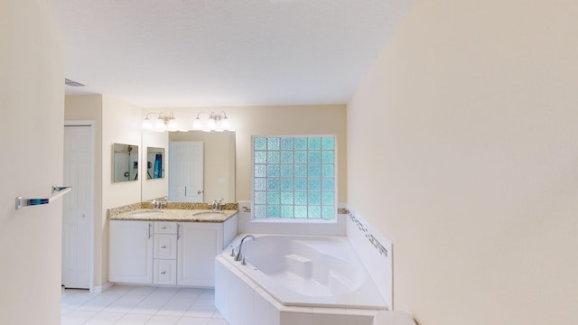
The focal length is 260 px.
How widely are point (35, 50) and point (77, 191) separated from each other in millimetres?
2625

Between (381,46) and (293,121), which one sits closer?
(381,46)

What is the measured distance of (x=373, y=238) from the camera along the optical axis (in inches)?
83.7

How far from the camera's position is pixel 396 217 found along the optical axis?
160 centimetres

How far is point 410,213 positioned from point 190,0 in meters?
1.59

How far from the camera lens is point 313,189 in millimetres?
3748

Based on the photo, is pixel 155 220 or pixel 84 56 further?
pixel 155 220

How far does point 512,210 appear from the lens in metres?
0.69

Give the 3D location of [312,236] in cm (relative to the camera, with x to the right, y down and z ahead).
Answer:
(32, 99, 348)

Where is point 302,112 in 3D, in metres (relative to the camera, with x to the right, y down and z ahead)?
(0.18, -0.68, 3.59)

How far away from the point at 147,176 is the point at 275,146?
1887 millimetres

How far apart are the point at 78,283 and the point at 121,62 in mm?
2701

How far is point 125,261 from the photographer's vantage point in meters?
3.18

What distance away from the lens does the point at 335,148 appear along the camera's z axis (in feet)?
11.9

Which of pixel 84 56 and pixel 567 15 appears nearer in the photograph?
pixel 567 15

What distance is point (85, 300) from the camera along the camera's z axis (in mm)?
2898

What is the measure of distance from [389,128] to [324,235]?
217cm

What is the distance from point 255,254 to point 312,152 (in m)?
1.58

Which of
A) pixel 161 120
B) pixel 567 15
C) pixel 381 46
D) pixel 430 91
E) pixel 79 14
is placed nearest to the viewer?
pixel 567 15

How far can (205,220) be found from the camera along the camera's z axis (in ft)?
10.2

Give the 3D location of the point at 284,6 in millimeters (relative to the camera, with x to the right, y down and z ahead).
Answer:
(-22, -827, 1396)

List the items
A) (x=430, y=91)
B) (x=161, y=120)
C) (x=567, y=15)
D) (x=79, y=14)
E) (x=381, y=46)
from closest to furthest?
(x=567, y=15) < (x=430, y=91) < (x=79, y=14) < (x=381, y=46) < (x=161, y=120)

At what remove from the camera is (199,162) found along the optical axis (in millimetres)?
3760
